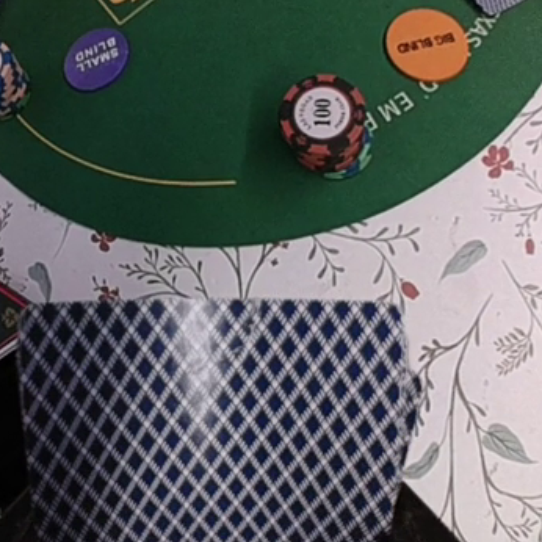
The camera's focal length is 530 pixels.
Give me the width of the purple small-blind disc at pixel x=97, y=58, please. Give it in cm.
approx. 4.7 cm
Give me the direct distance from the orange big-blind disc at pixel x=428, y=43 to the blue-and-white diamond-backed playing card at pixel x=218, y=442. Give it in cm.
approx. 27.6 cm
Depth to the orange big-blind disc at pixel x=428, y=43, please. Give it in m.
approx. 0.278 m
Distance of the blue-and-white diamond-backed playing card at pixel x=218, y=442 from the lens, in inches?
approx. 2.8 in
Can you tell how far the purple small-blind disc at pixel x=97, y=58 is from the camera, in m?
approx. 0.332 m
